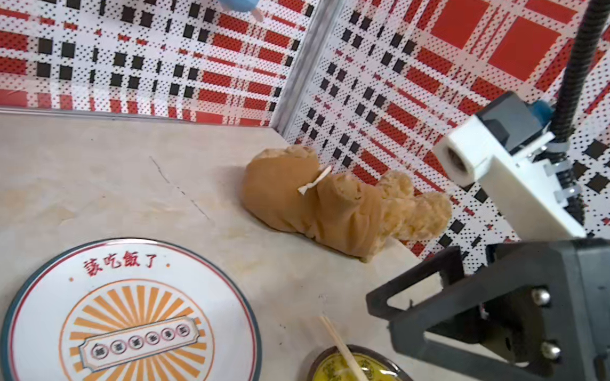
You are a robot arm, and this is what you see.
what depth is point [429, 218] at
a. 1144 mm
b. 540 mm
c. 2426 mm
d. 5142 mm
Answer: b
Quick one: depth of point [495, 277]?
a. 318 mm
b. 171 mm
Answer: b
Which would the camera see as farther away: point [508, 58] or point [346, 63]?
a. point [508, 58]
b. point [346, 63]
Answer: b
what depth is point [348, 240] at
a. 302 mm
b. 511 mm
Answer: b
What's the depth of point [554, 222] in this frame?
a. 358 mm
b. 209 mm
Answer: b
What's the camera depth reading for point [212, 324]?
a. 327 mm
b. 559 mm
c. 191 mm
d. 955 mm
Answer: a
